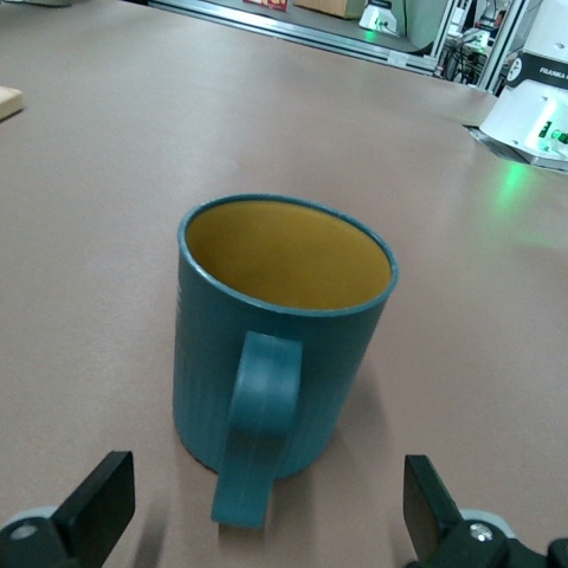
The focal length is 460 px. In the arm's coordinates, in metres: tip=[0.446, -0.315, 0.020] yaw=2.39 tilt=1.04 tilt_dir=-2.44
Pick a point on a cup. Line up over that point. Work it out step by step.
Cup: at (286, 284)
Where the gripper would land: (270, 462)
Offset right in the image ~ 0.001 m
Offset up in the image ~ 0.082 m
Image right, in the arm's axes = (cos(yaw), sin(yaw)) = (cos(2.39), sin(2.39)) = (-0.731, 0.683)
Image up, in the arm's axes = (-sin(yaw), cos(yaw)) = (-0.683, -0.731)
Move = offset right * image right + offset up * image up = 0.001 * (-0.731, 0.683) + 0.082 * (-0.683, -0.731) = (-0.057, -0.059) m
Goal = tip + move = (0.446, -0.315) + (-0.057, -0.059) = (0.389, -0.374) m
Length of the move = sqrt((-0.057)**2 + (-0.059)**2) = 0.082 m
Already lined up (within 0.02 m)? 0.082 >= 0.02, so no
